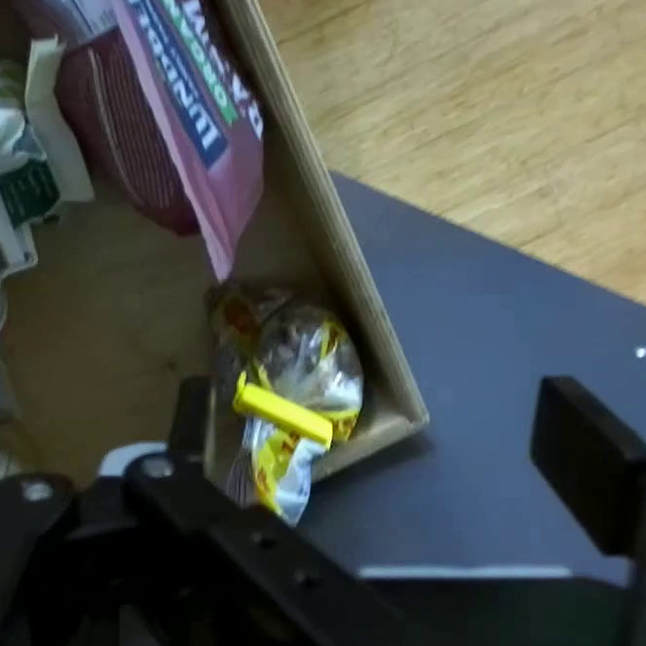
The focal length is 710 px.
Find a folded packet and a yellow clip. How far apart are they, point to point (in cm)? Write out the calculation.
Folded packet: at (28, 190), depth ≈ 30.7 cm
Yellow clip: at (284, 412), depth ≈ 36.9 cm
Difference across the image ≈ 15.3 cm
Depth difference = 36.9 − 30.7 = 6.2 cm
Distance = √(difference across the image² + depth difference²) = √(15.3² + 6.2²) = 16.5 cm
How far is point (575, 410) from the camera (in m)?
0.145
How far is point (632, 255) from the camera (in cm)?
146.5
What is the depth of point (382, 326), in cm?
38.4
